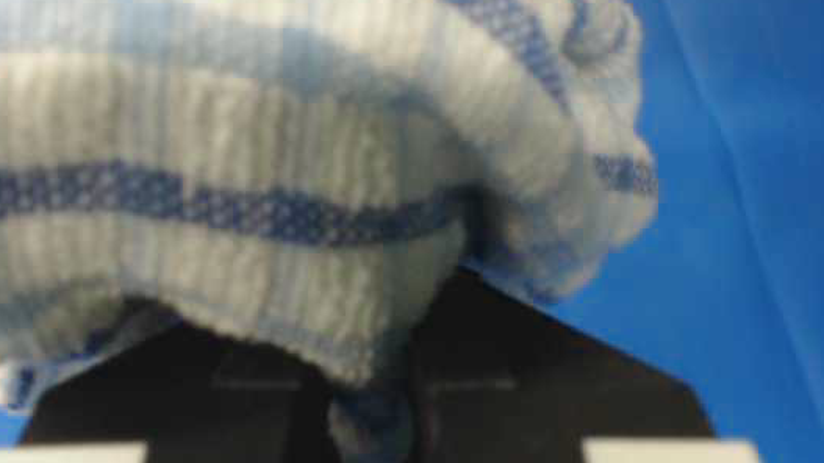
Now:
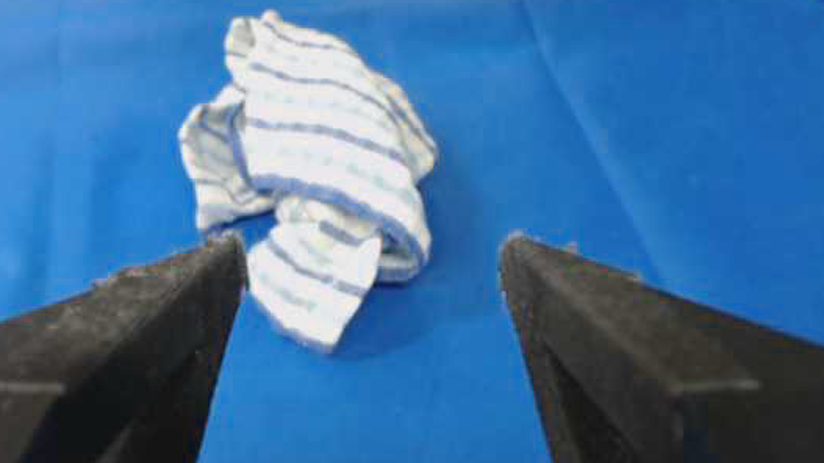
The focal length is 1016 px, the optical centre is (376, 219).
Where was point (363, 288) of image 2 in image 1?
out of view
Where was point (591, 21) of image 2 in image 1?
[815, 183]
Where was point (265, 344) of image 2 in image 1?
out of view
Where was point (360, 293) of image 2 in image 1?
out of view
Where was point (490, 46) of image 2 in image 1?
[686, 217]
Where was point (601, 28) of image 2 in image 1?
out of view
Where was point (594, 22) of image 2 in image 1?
[819, 186]
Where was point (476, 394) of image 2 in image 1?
out of view
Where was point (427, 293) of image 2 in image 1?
out of view
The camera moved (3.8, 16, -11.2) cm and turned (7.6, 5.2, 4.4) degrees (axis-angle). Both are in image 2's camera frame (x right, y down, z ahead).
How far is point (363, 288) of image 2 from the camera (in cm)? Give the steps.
In image 1: out of view, so can't triangulate
Depth ≈ 42.0 cm
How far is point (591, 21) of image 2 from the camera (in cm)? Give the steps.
In image 1: (815, 183)
Lens distortion: small
Corrected for the turn = (815, 183) rotated by (-7.6, -5.2, -4.4) degrees = (711, 288)
Disparity in y = 288 - 21 = 267 px
Pixels from centre = 288 - 219 = 69 px
Depth = (focal length · move down - pixels from centre · move ahead) / disparity = (1016 · 16 - 69 · (-11.2)) / 267 = (16256 - (-772.8)) / 267 = 17028.8 / 267 = 63.8 cm
